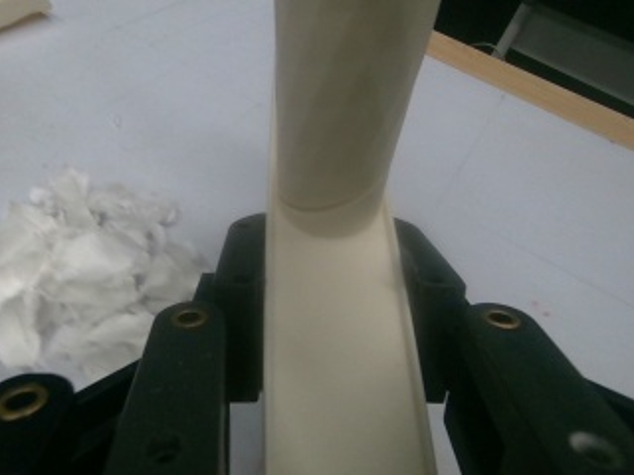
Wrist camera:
camera to the cream brush at [341, 297] distance pls
Use inches.
=> 3.3 in or so.
How far is the spot at [581, 264] from where the picture was taken in inches?
=> About 9.2 in.
How far back from the lens is the spot at [175, 52] in inches?
=> Approximately 10.9 in.
Depth of the spot at [333, 450] from the viewer in inches?
=> Maybe 2.6 in.
How far would I have to move to get from the spot at [593, 196] to the cream brush at [341, 297] in a straight line in inches?
=> Around 9.9 in, point to point.
Compute the depth of the spot at [207, 327] in camera coordinates. Use inches.
=> It's about 2.7 in away.
